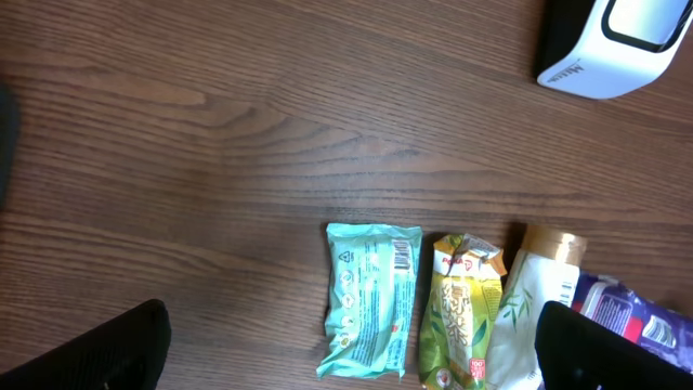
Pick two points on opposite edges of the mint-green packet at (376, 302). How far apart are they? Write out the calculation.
Actual size ≈ 6.8 cm
Opposite edges: (329, 299), (411, 305)
Apparent size = √((411 - 329)² + (305 - 299)²) = 82 px
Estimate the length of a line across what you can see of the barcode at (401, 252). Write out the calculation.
Actual size ≈ 2.4 cm
Opposite edges: (401, 241), (403, 270)
Apparent size = √((403 - 401)² + (270 - 241)²) = 29 px
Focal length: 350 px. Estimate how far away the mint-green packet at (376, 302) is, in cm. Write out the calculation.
Depth = focal length × actual size / apparent size = 350 × 6.8 / 82 = 29.0 cm
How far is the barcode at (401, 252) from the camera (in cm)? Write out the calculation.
Depth = focal length × actual size / apparent size = 350 × 2.4 / 29 = 29.0 cm
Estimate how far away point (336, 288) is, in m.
0.290
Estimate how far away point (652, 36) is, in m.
0.280
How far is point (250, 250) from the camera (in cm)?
29.4
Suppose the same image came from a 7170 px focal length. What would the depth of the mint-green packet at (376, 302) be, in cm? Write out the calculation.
Depth = focal length × actual size / apparent size = 7170 × 6.8 / 82 = 594.6 cm
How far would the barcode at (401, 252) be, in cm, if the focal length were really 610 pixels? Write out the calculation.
Depth = focal length × actual size / apparent size = 610 × 2.4 / 29 = 50.5 cm
